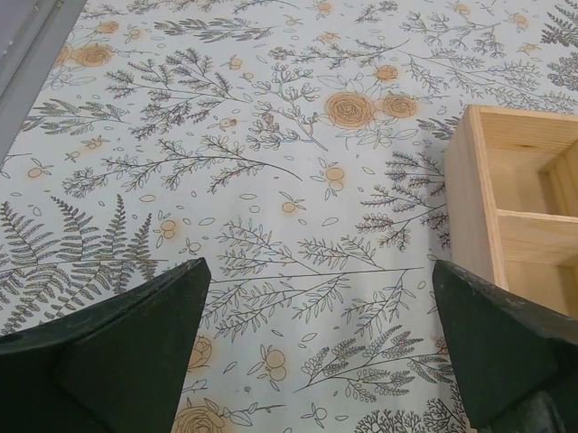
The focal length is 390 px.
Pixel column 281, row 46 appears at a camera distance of 0.348 m.
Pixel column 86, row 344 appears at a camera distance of 0.079 m.
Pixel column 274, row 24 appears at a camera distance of 0.364 m.
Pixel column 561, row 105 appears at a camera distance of 0.305 m.
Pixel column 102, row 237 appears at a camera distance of 0.254 m.
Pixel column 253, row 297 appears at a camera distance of 0.231 m.
